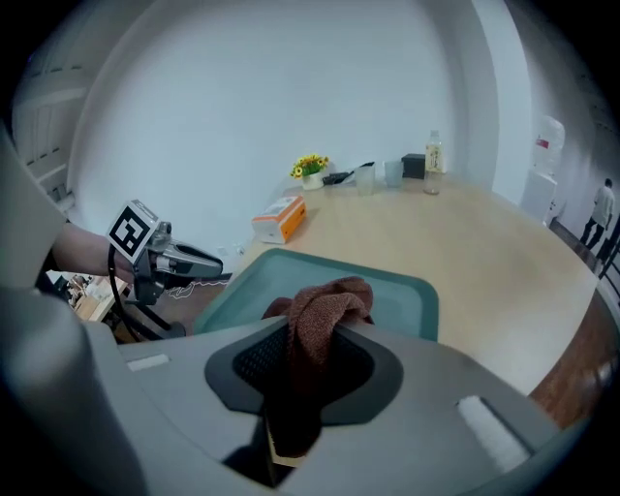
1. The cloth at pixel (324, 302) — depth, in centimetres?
7.1
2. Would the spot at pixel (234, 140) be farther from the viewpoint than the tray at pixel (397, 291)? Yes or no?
yes
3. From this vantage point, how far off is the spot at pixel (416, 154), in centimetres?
63.6
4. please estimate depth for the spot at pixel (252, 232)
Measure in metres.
1.118
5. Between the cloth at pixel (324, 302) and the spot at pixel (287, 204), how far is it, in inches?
13.8
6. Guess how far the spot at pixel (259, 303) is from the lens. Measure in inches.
9.4
